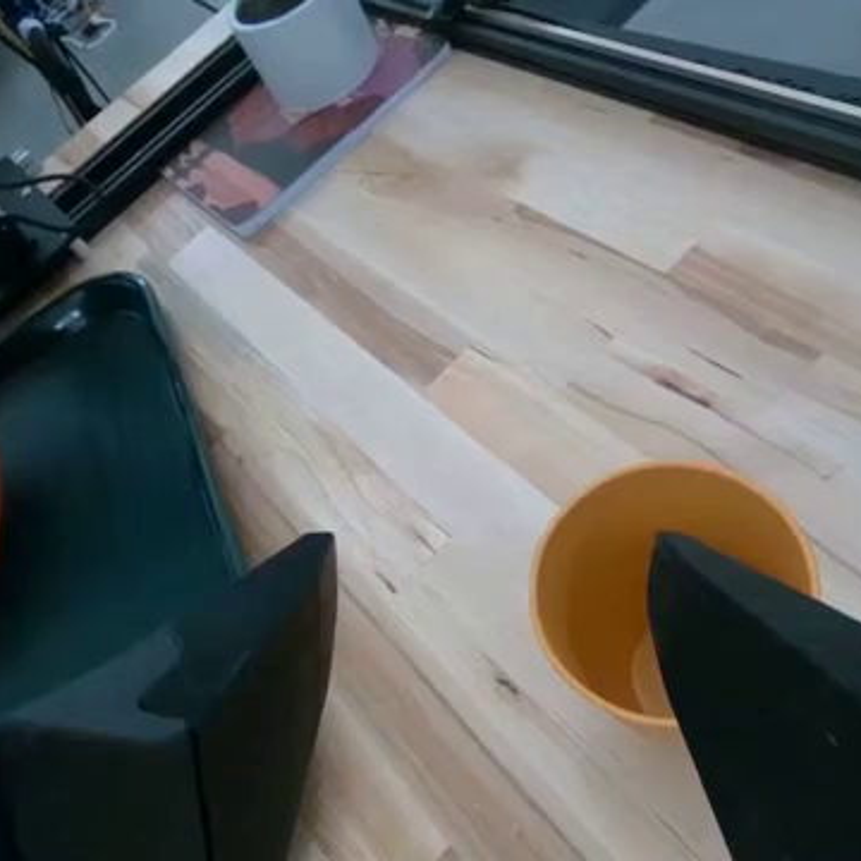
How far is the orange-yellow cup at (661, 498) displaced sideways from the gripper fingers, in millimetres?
65 to the right
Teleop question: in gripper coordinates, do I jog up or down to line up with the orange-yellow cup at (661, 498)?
down
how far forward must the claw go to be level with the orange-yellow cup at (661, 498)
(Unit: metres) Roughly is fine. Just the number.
0.13
